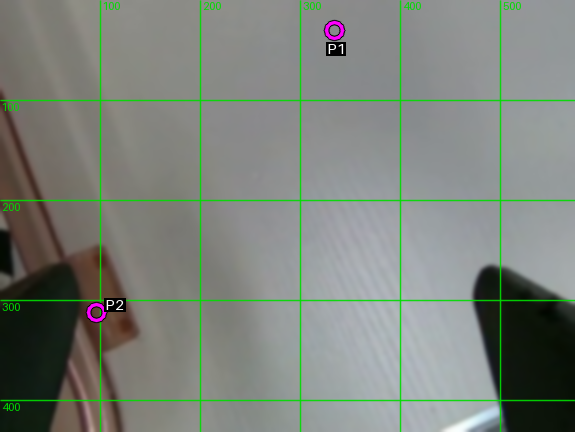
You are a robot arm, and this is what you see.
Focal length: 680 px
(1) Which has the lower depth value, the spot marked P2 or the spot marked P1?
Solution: The spot marked P2.
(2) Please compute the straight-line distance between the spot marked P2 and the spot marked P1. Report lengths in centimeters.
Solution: Approx. 21.2 cm.
